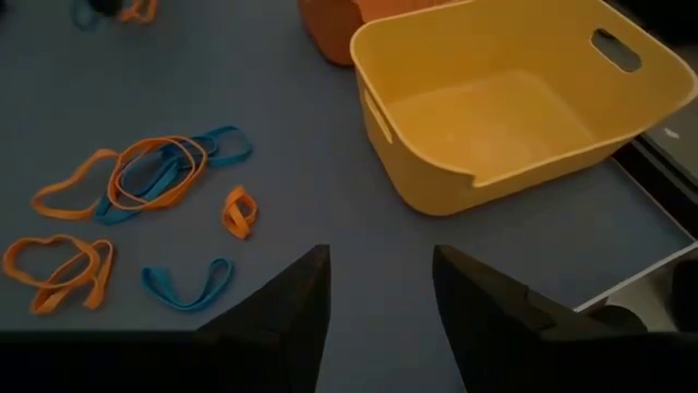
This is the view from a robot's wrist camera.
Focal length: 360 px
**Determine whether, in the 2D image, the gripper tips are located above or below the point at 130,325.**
In the 2D image, the gripper tips are above the point at 130,325.

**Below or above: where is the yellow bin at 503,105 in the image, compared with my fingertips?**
In the image, the yellow bin at 503,105 is above the fingertips.

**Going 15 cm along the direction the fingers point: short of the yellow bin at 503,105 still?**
yes

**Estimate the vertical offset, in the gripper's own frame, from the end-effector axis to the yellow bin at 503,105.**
Move the gripper 2.2 cm up.

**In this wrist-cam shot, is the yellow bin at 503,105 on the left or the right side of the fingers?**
I'd say right.

